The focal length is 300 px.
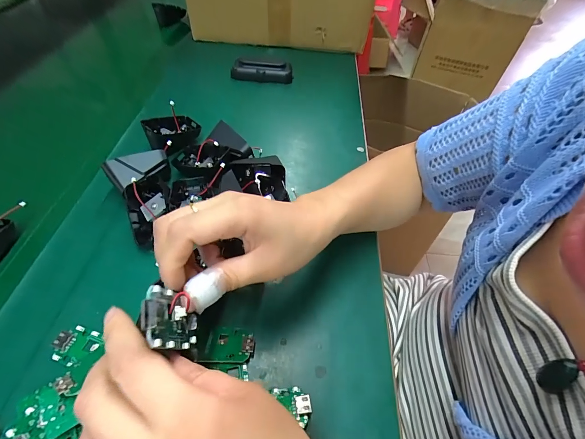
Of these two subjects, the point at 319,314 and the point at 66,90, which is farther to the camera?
the point at 66,90

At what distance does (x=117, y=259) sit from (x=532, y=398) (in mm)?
350

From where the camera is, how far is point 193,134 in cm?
40.1

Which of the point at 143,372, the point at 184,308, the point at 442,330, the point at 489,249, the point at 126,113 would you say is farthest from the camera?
the point at 126,113

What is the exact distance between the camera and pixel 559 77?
19.7cm

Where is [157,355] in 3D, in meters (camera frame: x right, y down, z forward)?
(-0.063, 0.063, 0.137)

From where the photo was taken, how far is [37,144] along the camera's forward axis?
125.3cm

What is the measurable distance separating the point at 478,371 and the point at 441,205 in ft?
0.52

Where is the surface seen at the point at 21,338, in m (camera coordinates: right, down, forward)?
(-0.227, 0.100, 0.248)

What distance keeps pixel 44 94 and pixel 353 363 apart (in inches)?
60.41

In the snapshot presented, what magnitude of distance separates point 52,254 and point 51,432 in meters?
0.16

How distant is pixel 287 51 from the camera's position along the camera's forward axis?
0.59 meters

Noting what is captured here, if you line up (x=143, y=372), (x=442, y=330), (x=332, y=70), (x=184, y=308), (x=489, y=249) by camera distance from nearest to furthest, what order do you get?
1. (x=143, y=372)
2. (x=184, y=308)
3. (x=489, y=249)
4. (x=442, y=330)
5. (x=332, y=70)

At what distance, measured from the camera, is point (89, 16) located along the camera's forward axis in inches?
42.48

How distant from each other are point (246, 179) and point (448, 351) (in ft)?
0.95

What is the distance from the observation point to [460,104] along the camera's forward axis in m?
1.07

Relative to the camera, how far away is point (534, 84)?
0.706ft

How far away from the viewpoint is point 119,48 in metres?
1.18

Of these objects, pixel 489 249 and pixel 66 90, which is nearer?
pixel 489 249

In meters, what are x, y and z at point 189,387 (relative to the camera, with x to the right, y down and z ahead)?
(-0.045, 0.074, 0.131)

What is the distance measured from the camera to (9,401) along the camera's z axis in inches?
8.64

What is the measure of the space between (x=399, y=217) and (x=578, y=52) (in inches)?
7.06

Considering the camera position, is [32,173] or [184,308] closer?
[184,308]
